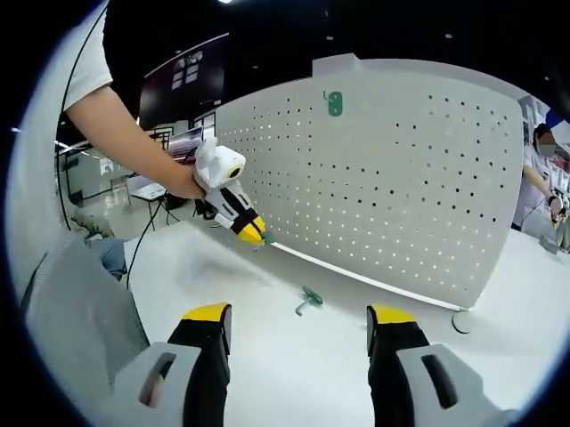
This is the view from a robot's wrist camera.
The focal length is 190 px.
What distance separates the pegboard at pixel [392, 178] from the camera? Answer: It's 255 millimeters away.
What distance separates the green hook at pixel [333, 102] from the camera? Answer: It's 270 millimeters away.
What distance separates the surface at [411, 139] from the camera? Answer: It's 218 millimeters away.
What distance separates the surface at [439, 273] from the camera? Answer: It's 240 millimeters away.
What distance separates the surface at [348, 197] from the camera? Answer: It's 312 millimeters away.
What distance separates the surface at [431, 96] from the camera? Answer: It's 172 millimeters away.
